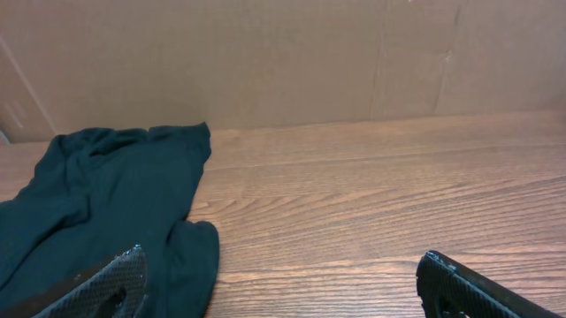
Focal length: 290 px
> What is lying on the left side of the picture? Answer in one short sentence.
It is a piece of dark cloth.
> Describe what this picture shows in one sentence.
A dark cloth lies on the left of a brown wood-grain surface in front of a plain brown wall, with two dark gripper fingers reaching in at the bottom.
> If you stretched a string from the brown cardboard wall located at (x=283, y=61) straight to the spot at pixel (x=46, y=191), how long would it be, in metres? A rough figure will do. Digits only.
0.43
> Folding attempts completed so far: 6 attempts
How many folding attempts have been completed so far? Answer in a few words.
6 attempts
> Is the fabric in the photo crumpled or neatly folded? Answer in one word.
Crumpled
